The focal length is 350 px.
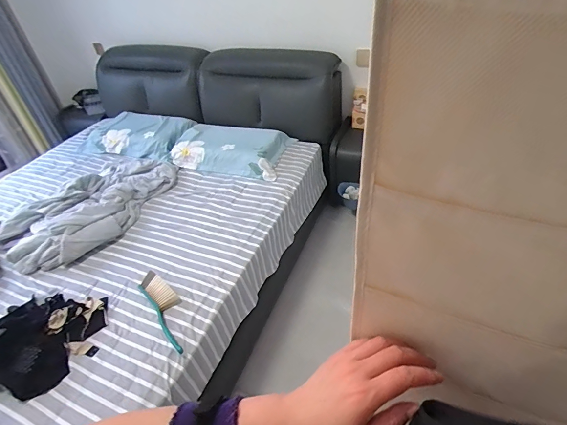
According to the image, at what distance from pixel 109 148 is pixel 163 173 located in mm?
637

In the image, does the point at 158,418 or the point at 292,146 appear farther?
the point at 292,146

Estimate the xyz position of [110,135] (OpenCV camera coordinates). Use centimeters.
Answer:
(-111.4, -49.6, 231.0)

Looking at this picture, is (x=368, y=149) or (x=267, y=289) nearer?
(x=368, y=149)

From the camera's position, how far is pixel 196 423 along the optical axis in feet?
1.144

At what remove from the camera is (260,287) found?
5.121 ft

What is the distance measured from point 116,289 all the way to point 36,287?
37.0 cm

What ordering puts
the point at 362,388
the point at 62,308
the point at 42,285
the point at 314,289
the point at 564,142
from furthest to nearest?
1. the point at 314,289
2. the point at 42,285
3. the point at 62,308
4. the point at 362,388
5. the point at 564,142

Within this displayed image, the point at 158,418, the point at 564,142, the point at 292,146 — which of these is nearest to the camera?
the point at 564,142

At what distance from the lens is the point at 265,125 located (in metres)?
2.138

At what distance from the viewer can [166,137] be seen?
7.150 ft

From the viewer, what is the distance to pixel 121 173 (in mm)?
2030

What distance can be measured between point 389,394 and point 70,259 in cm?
170.4

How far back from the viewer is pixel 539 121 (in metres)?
0.175

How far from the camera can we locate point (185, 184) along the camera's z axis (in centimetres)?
195.3

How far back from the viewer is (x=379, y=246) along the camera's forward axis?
0.922 ft

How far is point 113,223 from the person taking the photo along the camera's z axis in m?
1.699

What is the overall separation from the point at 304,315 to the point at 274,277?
299 millimetres

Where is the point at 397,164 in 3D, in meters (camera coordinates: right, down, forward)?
(0.073, -0.031, 0.223)

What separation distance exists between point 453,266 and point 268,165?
5.488 feet

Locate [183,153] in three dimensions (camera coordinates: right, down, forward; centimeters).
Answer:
(-58.0, -34.3, 207.0)

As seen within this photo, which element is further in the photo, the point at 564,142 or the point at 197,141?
the point at 197,141

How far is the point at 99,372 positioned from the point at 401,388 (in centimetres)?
116.4
